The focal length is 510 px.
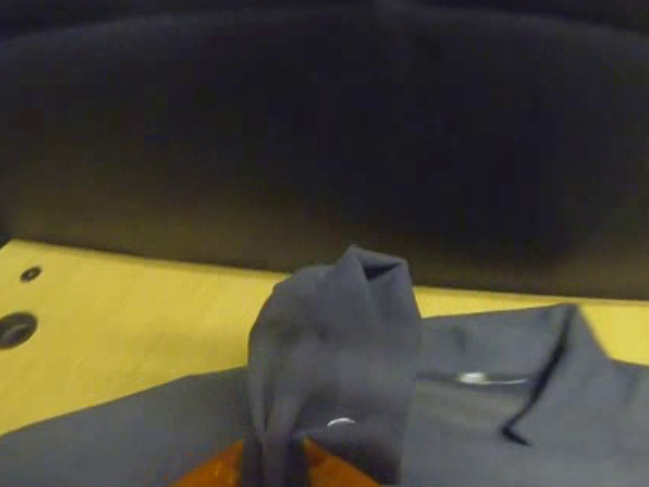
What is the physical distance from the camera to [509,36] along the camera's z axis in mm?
224

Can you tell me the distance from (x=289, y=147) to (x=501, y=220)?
153 millimetres

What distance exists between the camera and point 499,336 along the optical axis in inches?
13.56

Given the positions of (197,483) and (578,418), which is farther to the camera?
(578,418)

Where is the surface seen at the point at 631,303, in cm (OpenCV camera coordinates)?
(26.5, 5.9, 36.7)

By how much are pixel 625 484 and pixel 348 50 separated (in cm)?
33.0

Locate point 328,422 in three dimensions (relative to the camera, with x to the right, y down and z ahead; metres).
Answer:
(0.002, 0.064, 0.148)

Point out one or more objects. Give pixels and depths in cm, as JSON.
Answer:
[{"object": "table", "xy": [113, 337], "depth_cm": 37.9}, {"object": "shirt", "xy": [608, 484], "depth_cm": 23.0}]

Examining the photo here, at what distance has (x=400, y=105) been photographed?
0.884 ft

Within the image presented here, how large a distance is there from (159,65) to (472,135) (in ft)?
0.627

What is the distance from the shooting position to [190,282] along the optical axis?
1.439 ft

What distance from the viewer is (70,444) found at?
0.902 feet

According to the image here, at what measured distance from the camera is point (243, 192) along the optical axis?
0.352 metres

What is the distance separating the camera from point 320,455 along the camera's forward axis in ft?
0.429

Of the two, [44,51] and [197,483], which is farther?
[44,51]

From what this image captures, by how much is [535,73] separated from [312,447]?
0.231 m

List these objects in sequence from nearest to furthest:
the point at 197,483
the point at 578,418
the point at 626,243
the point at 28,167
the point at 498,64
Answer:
1. the point at 197,483
2. the point at 498,64
3. the point at 578,418
4. the point at 626,243
5. the point at 28,167

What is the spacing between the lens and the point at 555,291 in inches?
14.90
